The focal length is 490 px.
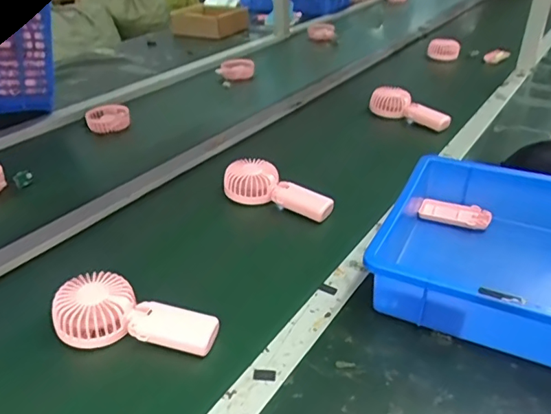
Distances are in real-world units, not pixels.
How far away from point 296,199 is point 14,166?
2.267 feet

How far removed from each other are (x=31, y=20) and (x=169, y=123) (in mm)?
376

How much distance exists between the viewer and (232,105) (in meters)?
1.352

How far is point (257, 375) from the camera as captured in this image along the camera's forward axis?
49.1cm

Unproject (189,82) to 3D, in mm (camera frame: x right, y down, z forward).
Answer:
(-224, -324, 1286)

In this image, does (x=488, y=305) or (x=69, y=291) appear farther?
(x=69, y=291)

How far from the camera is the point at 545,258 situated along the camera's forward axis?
67.3 centimetres

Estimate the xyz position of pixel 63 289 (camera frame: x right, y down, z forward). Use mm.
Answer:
(-235, 92, 549)

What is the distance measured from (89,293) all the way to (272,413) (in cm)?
24.1

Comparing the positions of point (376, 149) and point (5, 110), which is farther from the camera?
point (376, 149)

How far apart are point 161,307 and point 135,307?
0.105ft

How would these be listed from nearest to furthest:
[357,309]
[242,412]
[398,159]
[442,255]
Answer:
1. [242,412]
2. [357,309]
3. [442,255]
4. [398,159]

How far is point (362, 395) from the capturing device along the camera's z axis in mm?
468

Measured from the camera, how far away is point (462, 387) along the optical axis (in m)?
0.479

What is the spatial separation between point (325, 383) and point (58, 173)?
897 mm

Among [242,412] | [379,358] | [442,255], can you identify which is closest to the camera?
[242,412]

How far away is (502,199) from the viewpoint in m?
0.697

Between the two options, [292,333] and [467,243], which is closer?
[292,333]

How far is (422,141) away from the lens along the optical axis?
3.724 ft

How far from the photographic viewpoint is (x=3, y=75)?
1011 mm

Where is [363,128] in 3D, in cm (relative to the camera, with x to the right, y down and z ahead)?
(21.9, -19.5, 122.5)

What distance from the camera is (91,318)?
1.753ft

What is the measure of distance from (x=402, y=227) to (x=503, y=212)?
157 millimetres
